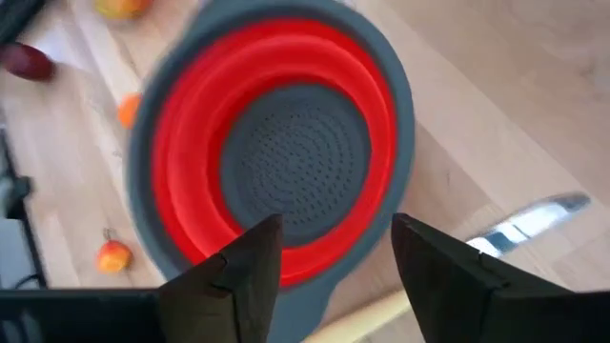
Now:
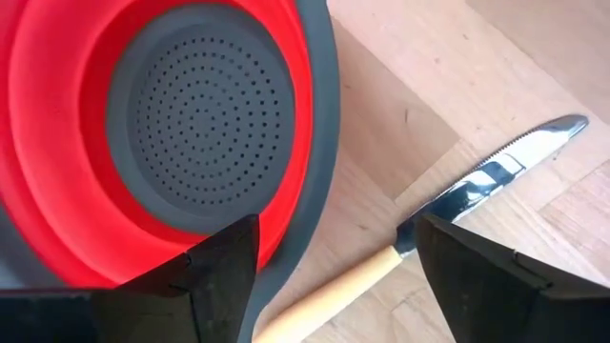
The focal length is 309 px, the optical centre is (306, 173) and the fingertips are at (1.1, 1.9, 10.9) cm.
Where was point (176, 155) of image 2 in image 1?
[266, 184]
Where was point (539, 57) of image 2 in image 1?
[550, 149]
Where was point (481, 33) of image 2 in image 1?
[507, 128]
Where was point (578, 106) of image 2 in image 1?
[580, 187]
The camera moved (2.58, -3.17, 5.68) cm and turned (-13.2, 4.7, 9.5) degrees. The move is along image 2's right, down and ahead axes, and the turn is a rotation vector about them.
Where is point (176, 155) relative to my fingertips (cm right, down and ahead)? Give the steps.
In image 1: (266, 184)
Lens distortion: small
Corrected for the turn = (266, 184) rotated by (13.2, -4.7, -9.5) degrees = (235, 121)
Disparity in x = 235 - 176 = 59 px
Pixels from centre = 235 - 306 = -71 px
Depth = (focal length · move right - pixels from centre · move ahead) / disparity = (309 · 2.58 - (-71) · 5.68) / 59 = (797.22 - (-403.28)) / 59 = 1200.5 / 59 = 20.3 cm
Right of the camera = (x - centre x) · depth / focal length = (176 - 306) · 20.3 / 309 = -8.5 cm
Down from the camera = (y - centre y) · depth / focal length = (155 - 173) · 20.3 / 309 = -1.2 cm
Offset = (right, down, depth) - fingertips = (-8.5, -1.2, 20.3) - (1.1, 1.9, 10.9) = (-9.6, -3.1, 9.4) cm
Would the fingertips close on that exact spot? no
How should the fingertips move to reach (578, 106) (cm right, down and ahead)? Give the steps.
In image 1: (580, 187)
Lens distortion: small
Corrected for the turn = (580, 187) rotated by (13.2, -4.7, -9.5) degrees = (538, 75)
Disparity in x = 538 - 578 = -40 px
Pixels from centre = 538 - 306 = 232 px
Depth = (focal length · move right - pixels from centre · move ahead) / disparity = (309 · 2.58 - 232 · 5.68) / (-40) = (797.22 - 1317.76) / (-40) = -520.54 / (-40) = 13.0 cm
Right of the camera ≈ 11.6 cm
Down from the camera ≈ -2.9 cm
Offset = (right, down, depth) - fingertips = (11.6, -2.9, 13.0) - (1.1, 1.9, 10.9) = (10.5, -4.8, 2.1) cm
Would the fingertips close on that exact spot? no
